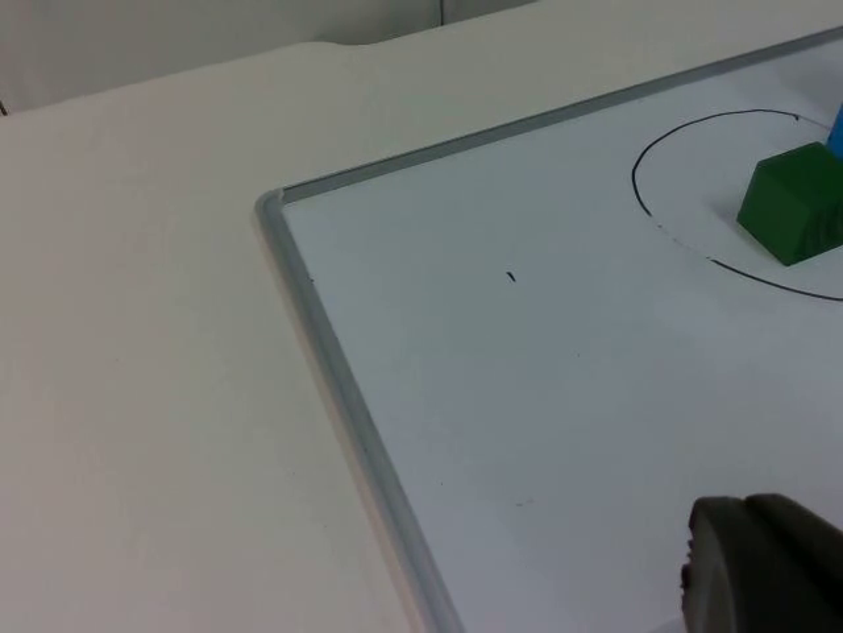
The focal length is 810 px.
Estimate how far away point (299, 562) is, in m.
0.401
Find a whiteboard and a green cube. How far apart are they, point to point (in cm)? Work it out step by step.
Whiteboard: pixel (569, 356), depth ≈ 47.8 cm
Green cube: pixel (792, 211), depth ≈ 49.3 cm
Gap across the image ≈ 16.2 cm
Depth gap = 49.3 − 47.8 = 1.5 cm
Total distance = √(gap across the image² + depth gap²) = √(16.2² + 1.5²) = 16.3 cm
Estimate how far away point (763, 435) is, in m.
0.437
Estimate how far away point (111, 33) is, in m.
0.674
